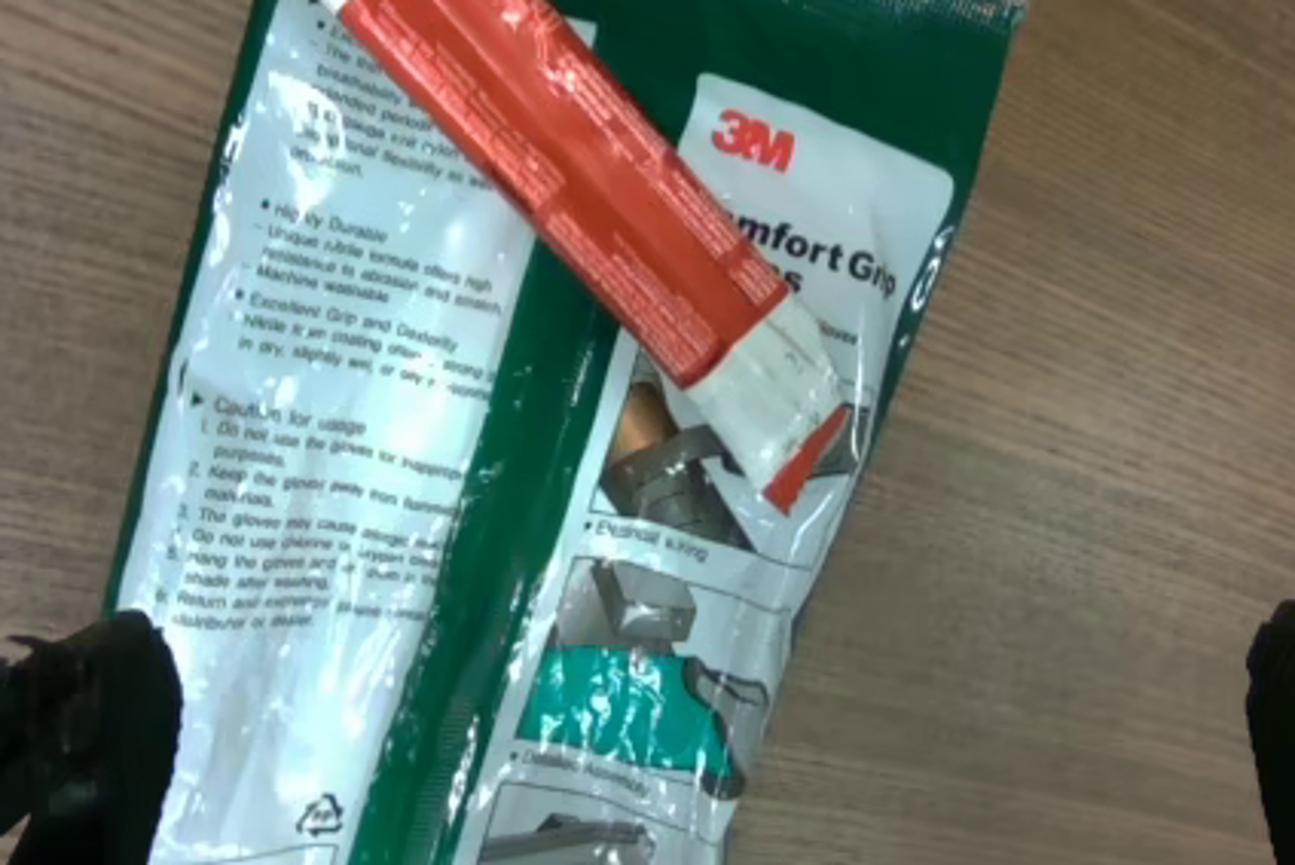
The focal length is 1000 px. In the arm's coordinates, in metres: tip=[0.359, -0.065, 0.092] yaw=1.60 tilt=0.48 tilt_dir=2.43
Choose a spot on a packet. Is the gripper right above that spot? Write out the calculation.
Packet: at (459, 545)
Where the gripper would land: (561, 449)
Error right in the image ≈ -0.018 m
Error up in the image ≈ -0.016 m
Image right, in the arm's axes = (cos(yaw), sin(yaw)) = (cos(1.60), sin(1.60)) = (-0.029, 1.000)
Image up, in the arm's axes = (-sin(yaw), cos(yaw)) = (-1.000, -0.029)
Move = error right × image right + error up × image up = -0.018 × (-0.029, 1.000) + (-0.016) × (-1.000, -0.029) = (0.017, -0.018) m
Goal = tip + move = (0.359, -0.065) + (0.017, -0.018) = (0.376, -0.083) m
Length of the move = √(0.017² + (-0.018)²) = 0.025 m
Lined up (within 0.02 m)? 0.025 ≥ 0.02, so no
